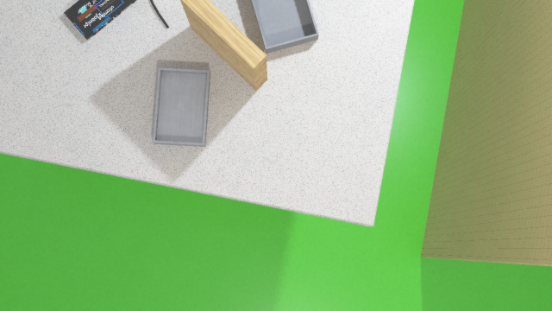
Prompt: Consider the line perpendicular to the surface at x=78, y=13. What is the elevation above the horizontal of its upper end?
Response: approx. 90 deg

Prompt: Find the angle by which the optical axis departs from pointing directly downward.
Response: approx. 7 deg

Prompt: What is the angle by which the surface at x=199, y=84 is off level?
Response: approx. 0 deg

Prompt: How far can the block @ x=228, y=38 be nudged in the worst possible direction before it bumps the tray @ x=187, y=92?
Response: approx. 3.0cm

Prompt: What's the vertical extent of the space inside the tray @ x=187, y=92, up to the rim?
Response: approx. 1.3cm

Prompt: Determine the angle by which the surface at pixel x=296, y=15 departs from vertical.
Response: approx. 90 deg

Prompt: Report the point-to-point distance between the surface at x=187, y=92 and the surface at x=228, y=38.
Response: approx. 17.1cm

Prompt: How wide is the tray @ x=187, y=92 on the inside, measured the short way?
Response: approx. 7.5cm

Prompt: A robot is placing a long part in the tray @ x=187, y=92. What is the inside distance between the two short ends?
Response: approx. 11.5cm

